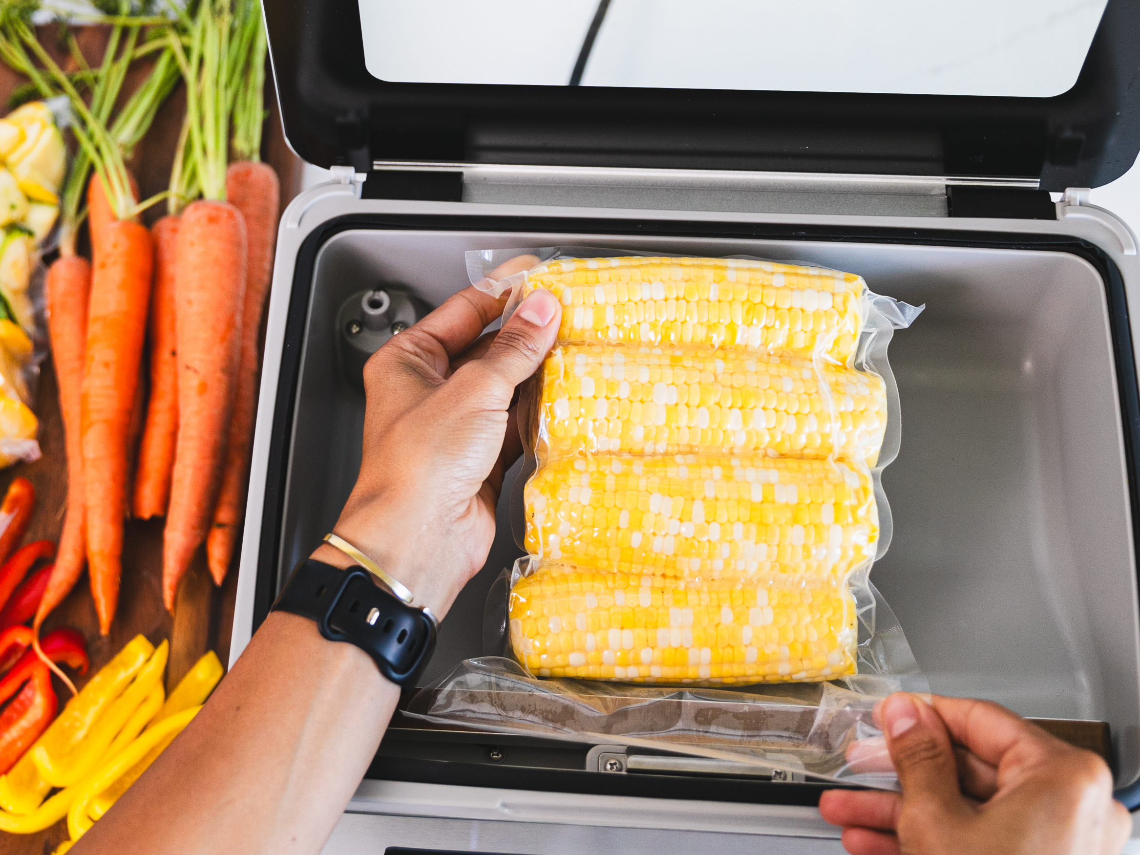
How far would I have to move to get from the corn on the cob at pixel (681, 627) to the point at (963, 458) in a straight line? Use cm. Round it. 17 cm
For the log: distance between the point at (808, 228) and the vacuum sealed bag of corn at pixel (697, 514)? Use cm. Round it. 14 cm
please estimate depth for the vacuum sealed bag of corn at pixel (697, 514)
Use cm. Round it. 53 cm
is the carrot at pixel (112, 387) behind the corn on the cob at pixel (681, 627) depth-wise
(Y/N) Y
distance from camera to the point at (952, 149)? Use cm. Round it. 56 cm
